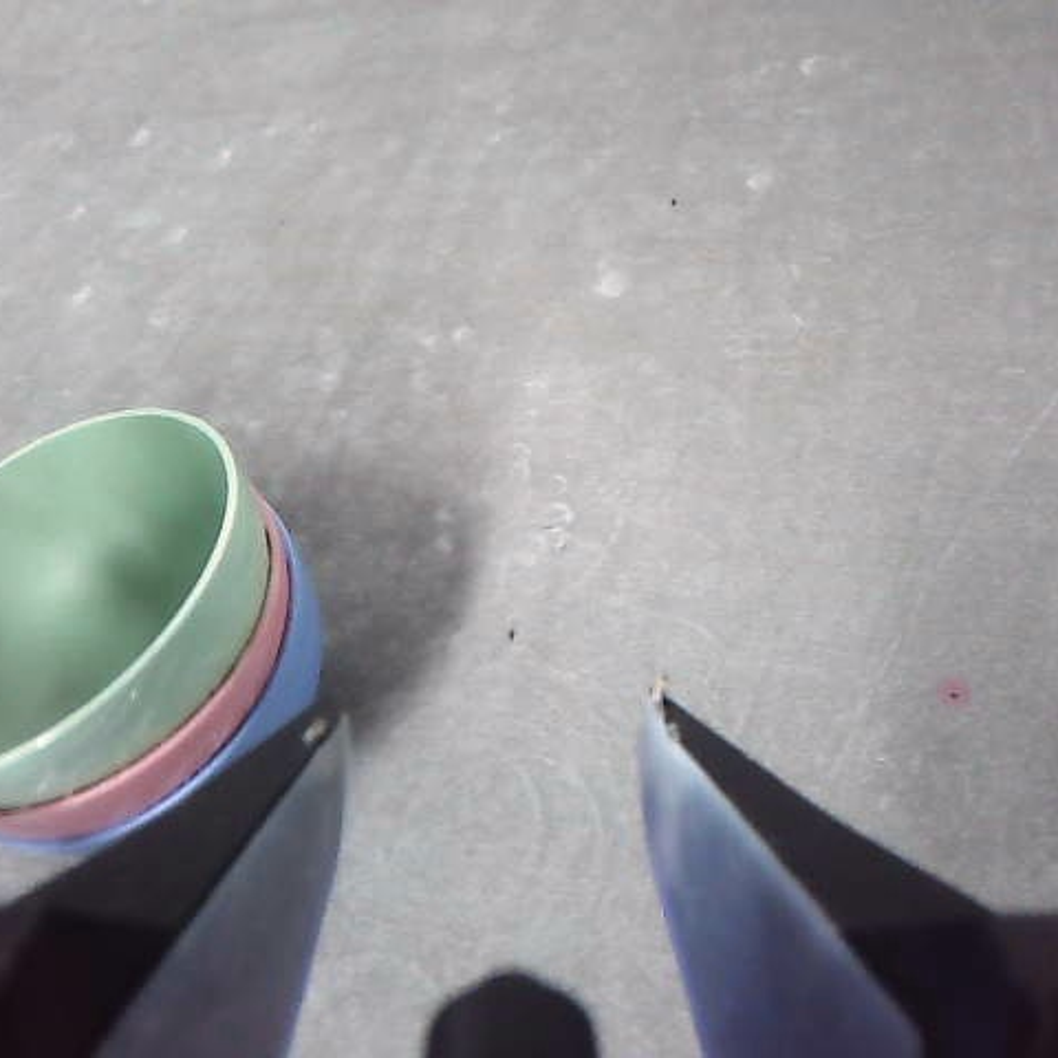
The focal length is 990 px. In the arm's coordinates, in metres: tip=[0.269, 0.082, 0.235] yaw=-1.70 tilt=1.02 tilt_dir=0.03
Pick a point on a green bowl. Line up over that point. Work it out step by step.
Green bowl: at (60, 587)
Spot straight below the gripper: (666, 1023)
Error right in the picture ≈ -0.219 m
Error up in the picture ≈ 0.154 m
Picture right, in the arm's axes = (cos(yaw), sin(yaw)) = (cos(-1.70), sin(-1.70)) = (-0.129, -0.992)
Picture up, in the arm's axes = (-sin(yaw), cos(yaw)) = (0.992, -0.129)
Move = error right × picture right + error up × picture up = -0.219 × (-0.129, -0.992) + 0.154 × (0.992, -0.129) = (0.181, 0.197) m
Target = tip + move = (0.269, 0.082) + (0.181, 0.197) = (0.450, 0.279) m
Distance to move = √(0.181² + 0.197²) = 0.268 m
Lined up before the move (within 0.02 m)? 0.268 ≥ 0.02, so no
